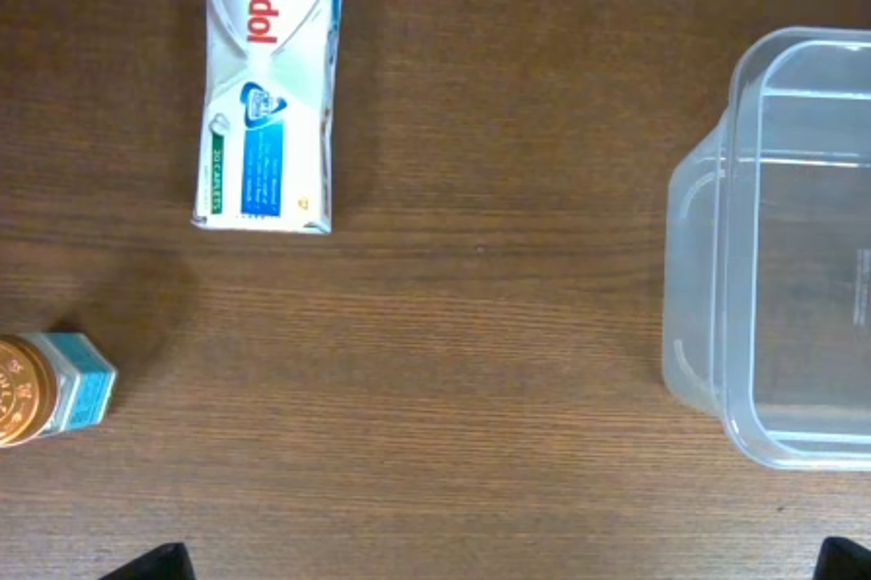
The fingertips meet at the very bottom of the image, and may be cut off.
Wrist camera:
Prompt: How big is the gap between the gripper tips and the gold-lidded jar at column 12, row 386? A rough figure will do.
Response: 21 cm

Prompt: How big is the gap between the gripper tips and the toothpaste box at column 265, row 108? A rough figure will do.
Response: 21 cm

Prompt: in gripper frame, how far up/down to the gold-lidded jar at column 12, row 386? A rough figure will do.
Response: 3 cm down

